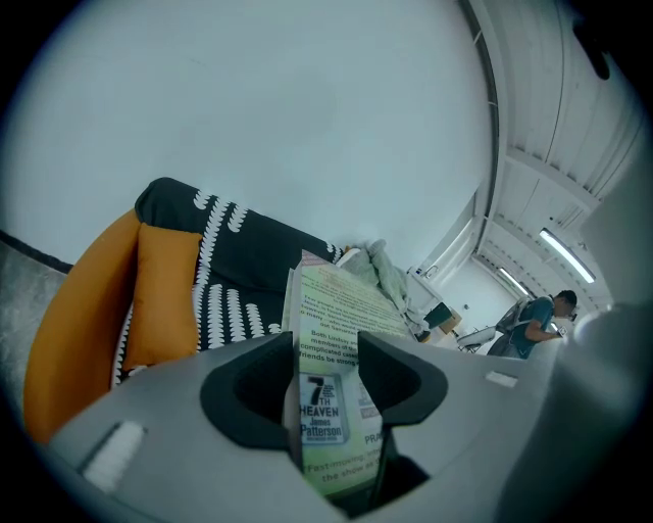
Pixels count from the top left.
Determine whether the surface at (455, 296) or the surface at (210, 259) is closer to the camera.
I'd say the surface at (210, 259).
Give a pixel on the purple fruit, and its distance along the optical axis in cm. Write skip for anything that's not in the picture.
skip
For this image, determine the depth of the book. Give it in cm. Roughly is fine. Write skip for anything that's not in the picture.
The camera is 7 centimeters from the book.
